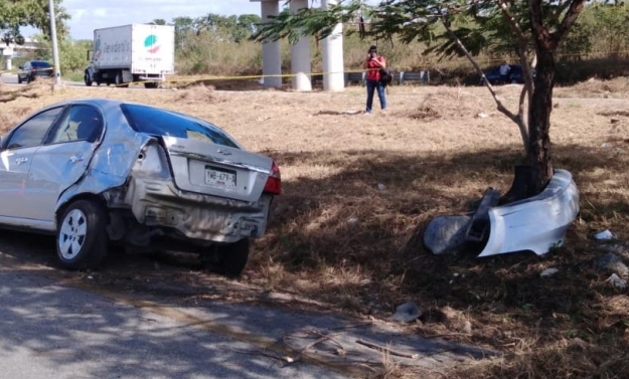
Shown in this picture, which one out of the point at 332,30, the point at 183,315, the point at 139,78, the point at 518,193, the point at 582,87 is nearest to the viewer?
the point at 183,315

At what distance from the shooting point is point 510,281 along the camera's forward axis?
721 centimetres

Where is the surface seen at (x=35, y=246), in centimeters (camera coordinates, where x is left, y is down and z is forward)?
(317, 65, 961)

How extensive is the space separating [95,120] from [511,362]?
16.4ft

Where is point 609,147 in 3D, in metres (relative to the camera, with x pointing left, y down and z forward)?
(-3.84, -0.55, 11.12)

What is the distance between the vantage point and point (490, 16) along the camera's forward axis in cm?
982

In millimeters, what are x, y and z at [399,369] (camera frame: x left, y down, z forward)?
(-545, 1163, 5495)

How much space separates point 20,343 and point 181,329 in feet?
3.81

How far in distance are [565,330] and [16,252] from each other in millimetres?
5889

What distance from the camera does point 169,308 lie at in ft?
23.1

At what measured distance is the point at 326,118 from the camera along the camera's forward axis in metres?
17.8

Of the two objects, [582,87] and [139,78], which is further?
[139,78]

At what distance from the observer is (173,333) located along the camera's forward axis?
6311 millimetres

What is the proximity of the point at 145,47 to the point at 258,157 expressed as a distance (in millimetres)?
38215

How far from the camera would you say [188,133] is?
8.47 meters

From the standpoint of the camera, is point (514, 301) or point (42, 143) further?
point (42, 143)

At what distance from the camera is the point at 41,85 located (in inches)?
1239

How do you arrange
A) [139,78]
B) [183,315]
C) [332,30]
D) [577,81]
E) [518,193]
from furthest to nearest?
[139,78] > [577,81] > [332,30] > [518,193] > [183,315]

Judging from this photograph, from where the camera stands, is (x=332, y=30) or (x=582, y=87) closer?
(x=332, y=30)

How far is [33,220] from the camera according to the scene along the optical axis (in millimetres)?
8758

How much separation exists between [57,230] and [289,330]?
10.0 feet

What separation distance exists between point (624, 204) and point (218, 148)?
12.9 ft

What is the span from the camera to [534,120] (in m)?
8.28
